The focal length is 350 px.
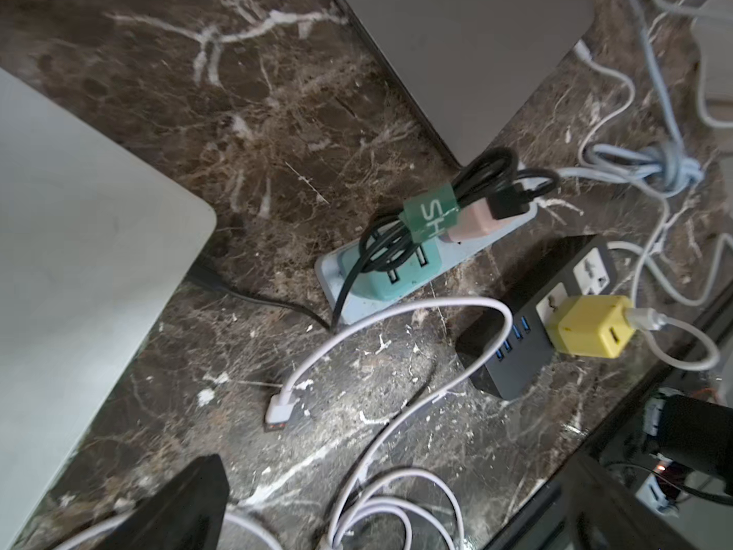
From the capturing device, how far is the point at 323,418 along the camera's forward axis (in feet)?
0.753

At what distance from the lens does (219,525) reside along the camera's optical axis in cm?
9.7

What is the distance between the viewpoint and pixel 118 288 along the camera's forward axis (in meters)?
0.180

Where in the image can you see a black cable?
[274, 303]

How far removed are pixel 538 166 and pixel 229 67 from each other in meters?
0.248

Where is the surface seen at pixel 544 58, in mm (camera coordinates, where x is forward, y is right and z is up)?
(283, 150, 170)

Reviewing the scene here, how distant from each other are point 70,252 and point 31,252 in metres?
0.014

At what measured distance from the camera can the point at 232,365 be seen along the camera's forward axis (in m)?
0.210

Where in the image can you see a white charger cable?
(457, 302)

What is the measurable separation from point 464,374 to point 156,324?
0.193 metres

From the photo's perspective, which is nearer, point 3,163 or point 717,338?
point 3,163

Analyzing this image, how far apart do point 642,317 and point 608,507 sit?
7.51 inches

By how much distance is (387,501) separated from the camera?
0.792ft

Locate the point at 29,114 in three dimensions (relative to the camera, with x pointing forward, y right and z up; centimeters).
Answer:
(16.8, -15.1, 6.8)

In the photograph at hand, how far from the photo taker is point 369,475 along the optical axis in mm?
241

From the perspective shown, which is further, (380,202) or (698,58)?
(698,58)

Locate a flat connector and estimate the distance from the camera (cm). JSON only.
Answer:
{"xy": [280, 414], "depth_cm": 21.7}

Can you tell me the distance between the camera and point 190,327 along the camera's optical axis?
20.3 centimetres

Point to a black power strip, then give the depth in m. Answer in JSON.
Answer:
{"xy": [506, 360], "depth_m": 0.246}

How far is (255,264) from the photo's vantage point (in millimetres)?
215

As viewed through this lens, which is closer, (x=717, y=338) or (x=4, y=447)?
(x=4, y=447)
